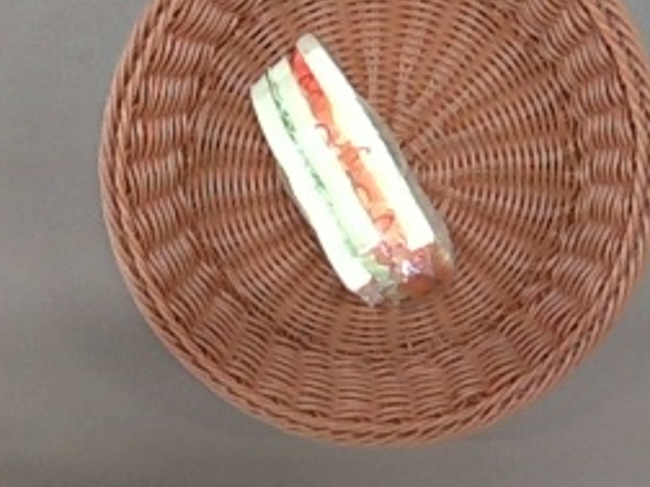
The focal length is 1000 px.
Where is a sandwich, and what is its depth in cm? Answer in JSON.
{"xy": [346, 166], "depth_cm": 47.9}
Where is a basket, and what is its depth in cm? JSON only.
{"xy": [210, 295], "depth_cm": 57.1}
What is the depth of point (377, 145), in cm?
47.8
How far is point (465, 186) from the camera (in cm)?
55.8
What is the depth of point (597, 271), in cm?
54.2
